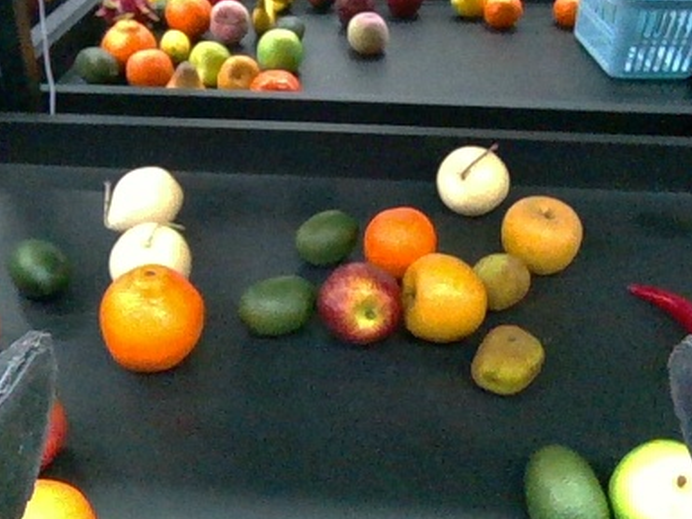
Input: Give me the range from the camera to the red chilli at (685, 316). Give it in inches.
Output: 30.3
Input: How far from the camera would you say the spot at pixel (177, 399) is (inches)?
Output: 26.0
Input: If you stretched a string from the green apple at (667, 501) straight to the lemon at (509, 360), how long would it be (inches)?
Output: 7.0
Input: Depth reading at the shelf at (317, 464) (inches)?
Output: 24.1
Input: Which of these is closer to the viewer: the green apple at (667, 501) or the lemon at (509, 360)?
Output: green apple
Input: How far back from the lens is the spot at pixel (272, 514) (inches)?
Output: 22.6
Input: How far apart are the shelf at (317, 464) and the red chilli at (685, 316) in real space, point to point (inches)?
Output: 16.7
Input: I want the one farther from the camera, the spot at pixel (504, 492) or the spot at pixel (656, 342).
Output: spot at pixel (656, 342)
